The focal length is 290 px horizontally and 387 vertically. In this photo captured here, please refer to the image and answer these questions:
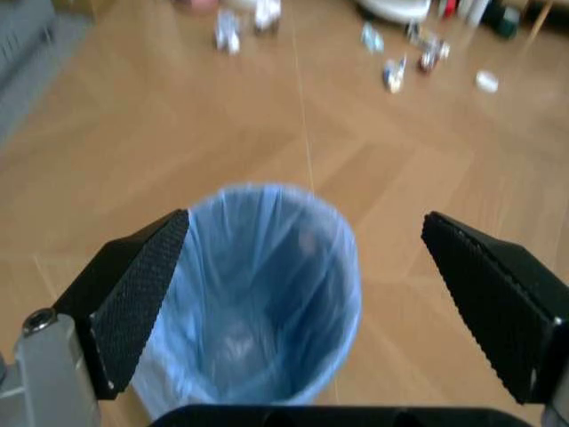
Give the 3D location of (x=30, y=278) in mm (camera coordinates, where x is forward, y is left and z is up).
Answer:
(545, 485, -94)

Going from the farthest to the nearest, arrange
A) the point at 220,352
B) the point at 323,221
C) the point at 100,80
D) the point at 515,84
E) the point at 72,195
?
the point at 515,84, the point at 100,80, the point at 72,195, the point at 220,352, the point at 323,221

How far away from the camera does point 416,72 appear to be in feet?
4.066

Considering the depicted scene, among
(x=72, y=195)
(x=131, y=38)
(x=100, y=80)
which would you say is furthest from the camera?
(x=131, y=38)

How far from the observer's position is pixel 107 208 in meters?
0.651

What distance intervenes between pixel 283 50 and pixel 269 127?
0.416m

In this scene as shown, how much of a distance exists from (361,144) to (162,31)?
830 mm

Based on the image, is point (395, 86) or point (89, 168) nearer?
point (89, 168)

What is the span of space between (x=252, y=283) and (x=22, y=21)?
0.969 metres

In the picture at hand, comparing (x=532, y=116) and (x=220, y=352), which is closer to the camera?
(x=220, y=352)

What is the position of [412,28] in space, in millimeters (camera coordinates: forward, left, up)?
(1403, -638, 679)

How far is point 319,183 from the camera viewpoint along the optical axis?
0.791 m

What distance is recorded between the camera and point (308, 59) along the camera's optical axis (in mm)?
1160

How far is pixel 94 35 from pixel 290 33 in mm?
759

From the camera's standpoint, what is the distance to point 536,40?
167.0 cm

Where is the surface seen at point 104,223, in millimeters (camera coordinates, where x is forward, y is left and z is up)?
(630, 395, -17)

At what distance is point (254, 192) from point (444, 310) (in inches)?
19.61

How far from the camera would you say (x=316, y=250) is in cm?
39.7

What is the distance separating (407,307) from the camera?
2.065 feet

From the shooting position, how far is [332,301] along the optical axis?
36.9 centimetres

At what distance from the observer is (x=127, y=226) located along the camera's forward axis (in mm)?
635

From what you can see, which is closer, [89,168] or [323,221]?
[323,221]

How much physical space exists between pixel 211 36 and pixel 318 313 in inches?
40.77
